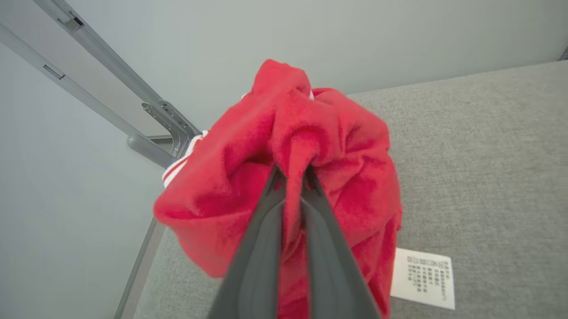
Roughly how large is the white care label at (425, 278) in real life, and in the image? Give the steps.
Physical size ≈ 2.6 cm
Edge pixels: (421, 303), (430, 253)
Size in the image = √((430 - 421)² + (303 - 253)²) = 51 px
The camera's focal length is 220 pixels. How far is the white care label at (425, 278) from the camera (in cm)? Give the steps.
Depth = focal length · physical size / size in the image = 220 · 2.6 / 51 = 11.2 cm
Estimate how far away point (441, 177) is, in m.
0.142
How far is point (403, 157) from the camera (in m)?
0.160
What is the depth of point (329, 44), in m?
0.430
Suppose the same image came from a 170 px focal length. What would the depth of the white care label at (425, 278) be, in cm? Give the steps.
Depth = focal length · physical size / size in the image = 170 · 2.6 / 51 = 8.7 cm
